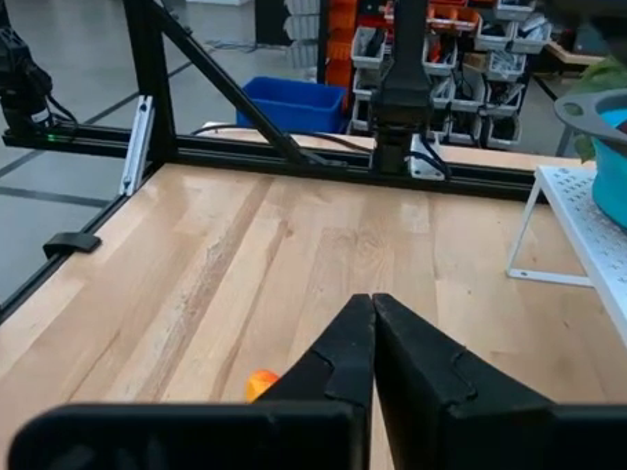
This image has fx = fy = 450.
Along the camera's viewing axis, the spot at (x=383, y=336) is 8 cm out.
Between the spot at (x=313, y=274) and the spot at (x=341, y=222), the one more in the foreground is the spot at (x=313, y=274).
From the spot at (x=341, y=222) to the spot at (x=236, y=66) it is 354 cm.
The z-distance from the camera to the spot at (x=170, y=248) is 54 cm.
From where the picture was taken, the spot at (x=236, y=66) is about 378 cm away.
